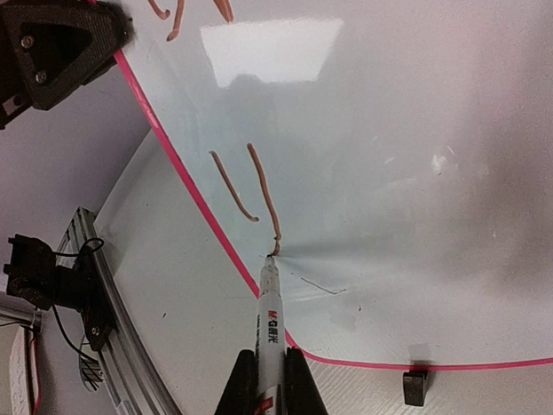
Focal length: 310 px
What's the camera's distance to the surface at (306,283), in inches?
Roughly 6.0 in.

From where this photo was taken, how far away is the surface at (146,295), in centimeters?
Maybe 36.4 cm.

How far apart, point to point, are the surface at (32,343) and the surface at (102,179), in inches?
~17.0 in

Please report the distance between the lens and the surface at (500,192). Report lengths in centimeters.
The surface at (500,192) sits about 8.6 cm away.

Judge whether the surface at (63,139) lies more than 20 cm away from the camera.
Yes.

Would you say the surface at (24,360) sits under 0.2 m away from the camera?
No.

